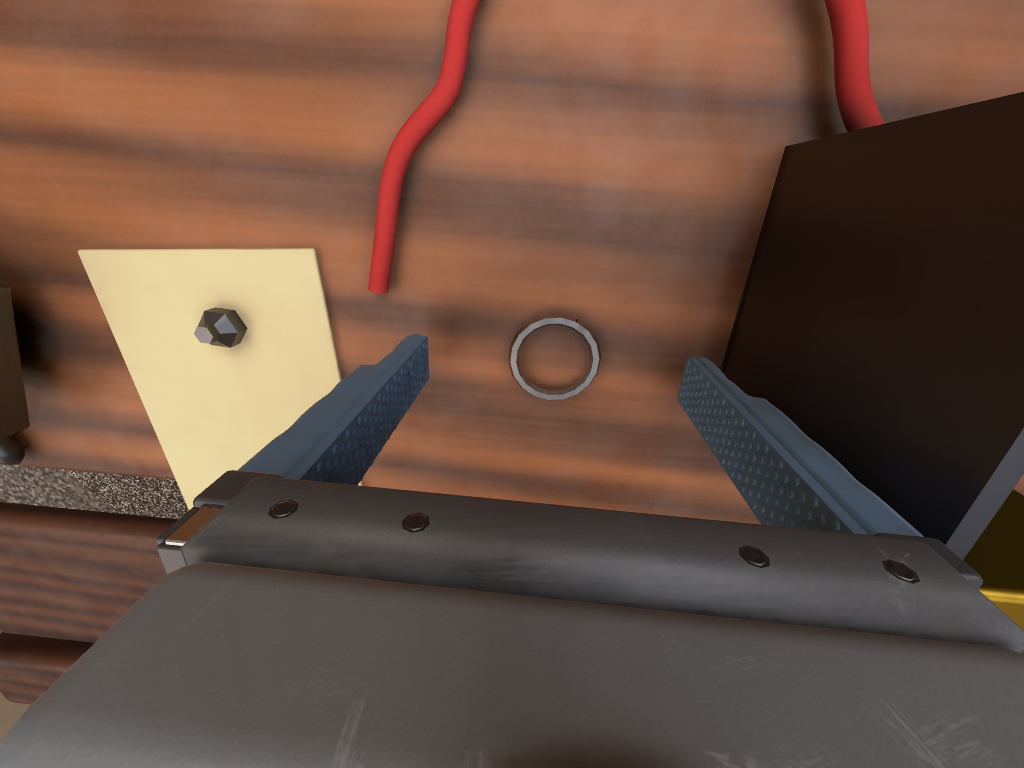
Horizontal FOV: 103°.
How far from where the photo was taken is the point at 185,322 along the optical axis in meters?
0.226

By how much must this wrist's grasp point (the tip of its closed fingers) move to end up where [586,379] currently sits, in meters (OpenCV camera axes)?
(0.019, 0.006, 0.012)

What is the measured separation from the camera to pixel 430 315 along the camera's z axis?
0.217 m

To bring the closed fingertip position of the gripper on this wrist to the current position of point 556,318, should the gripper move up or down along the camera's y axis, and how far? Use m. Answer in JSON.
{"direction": "up", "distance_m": 0.025}

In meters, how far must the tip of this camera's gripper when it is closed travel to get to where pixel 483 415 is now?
0.057

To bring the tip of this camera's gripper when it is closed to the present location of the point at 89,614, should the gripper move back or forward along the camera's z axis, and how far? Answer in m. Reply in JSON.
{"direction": "forward", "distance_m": 0.603}

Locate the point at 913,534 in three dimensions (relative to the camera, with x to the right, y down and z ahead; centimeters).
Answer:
(9.1, 3.4, 9.2)

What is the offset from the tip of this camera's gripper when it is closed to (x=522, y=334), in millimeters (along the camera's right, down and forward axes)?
(-16, -17, 4)

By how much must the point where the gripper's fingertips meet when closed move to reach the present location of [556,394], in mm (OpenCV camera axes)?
(3, 14, 17)

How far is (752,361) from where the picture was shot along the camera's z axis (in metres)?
0.187

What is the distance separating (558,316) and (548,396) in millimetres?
45

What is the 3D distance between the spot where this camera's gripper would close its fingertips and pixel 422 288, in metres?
0.080

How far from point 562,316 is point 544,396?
4.6cm

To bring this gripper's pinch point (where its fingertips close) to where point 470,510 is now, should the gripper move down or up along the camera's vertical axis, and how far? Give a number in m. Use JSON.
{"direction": "down", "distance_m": 0.032}

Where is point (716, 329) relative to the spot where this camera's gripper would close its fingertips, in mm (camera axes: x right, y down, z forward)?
(85, -20, 3)

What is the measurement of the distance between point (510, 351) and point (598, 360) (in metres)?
0.047

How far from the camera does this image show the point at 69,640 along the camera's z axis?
85.0 centimetres

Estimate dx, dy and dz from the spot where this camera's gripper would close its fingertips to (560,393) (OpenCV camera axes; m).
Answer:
(0.006, 0.014, 0.017)

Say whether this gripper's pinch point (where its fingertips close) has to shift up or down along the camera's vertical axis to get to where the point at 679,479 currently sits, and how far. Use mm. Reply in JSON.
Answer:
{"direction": "down", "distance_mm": 67}

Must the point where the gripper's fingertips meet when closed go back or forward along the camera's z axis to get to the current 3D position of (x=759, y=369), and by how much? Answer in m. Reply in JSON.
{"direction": "back", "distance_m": 0.026}
